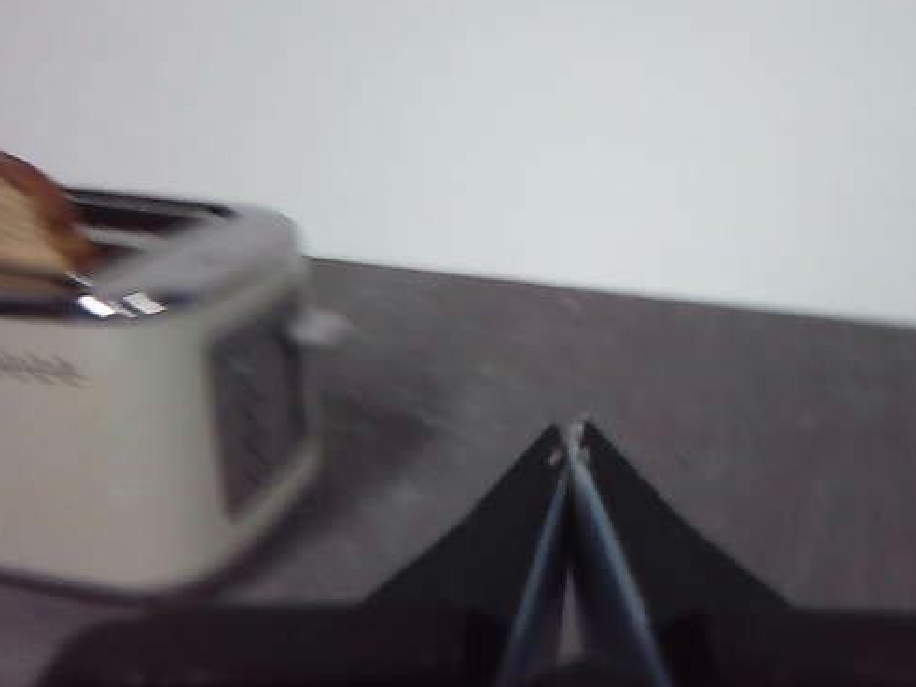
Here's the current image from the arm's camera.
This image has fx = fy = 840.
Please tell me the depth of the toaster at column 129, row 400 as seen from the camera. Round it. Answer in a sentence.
The image puts the toaster at column 129, row 400 at a depth of 15 in.
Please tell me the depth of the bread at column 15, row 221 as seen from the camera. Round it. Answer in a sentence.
The image puts the bread at column 15, row 221 at a depth of 16 in.
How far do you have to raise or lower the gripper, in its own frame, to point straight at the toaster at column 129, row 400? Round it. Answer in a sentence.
For the arm to point straight at the toaster at column 129, row 400, its up/down shift in gripper coordinates is 5 in down.
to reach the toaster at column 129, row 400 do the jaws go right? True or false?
False
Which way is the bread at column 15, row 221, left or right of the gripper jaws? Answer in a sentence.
With respect to the fingers, the bread at column 15, row 221 is located on the left.
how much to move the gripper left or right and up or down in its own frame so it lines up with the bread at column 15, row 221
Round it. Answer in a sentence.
To center the bread at column 15, row 221 on the tool axis, the gripper moves 10 in left and 2 in down.
